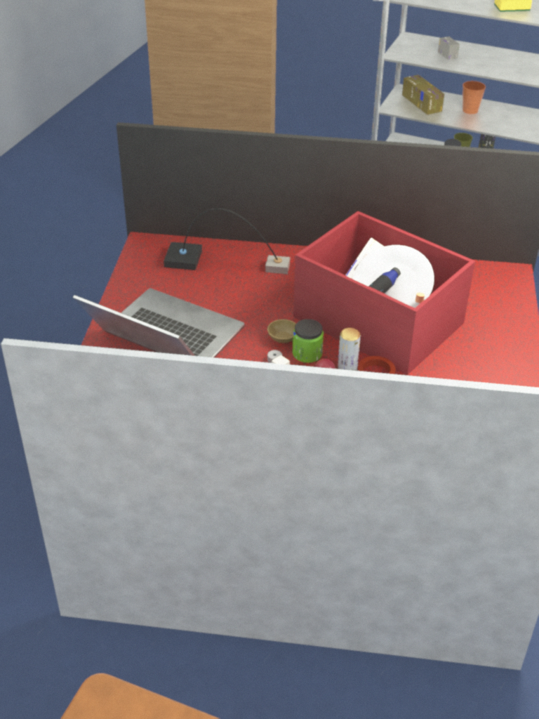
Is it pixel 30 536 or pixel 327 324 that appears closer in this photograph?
pixel 327 324

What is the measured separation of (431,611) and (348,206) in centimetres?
124.1

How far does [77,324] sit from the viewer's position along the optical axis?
3862 millimetres

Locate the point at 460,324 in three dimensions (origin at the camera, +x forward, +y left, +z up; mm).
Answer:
(2821, -557, 101)

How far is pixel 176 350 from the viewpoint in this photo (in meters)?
2.60

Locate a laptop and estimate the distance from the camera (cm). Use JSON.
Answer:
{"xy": [170, 317], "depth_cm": 282.5}

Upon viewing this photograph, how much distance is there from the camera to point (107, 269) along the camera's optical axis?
163.34 inches

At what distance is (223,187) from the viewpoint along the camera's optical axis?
3.03 meters

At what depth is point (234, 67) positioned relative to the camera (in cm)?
390.0

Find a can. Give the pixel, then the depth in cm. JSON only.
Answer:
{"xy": [349, 349], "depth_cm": 258.5}

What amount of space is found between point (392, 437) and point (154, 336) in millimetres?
735

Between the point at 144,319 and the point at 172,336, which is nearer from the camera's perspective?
the point at 172,336

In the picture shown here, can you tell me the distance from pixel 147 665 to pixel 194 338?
92.4 cm

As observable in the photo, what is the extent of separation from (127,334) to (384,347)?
2.338 feet

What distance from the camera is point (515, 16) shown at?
3.44 metres

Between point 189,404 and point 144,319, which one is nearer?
point 189,404

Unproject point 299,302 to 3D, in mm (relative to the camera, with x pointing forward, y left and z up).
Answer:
(2802, -86, 163)

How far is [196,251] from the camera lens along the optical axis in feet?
10.02

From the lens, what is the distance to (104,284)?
4064mm
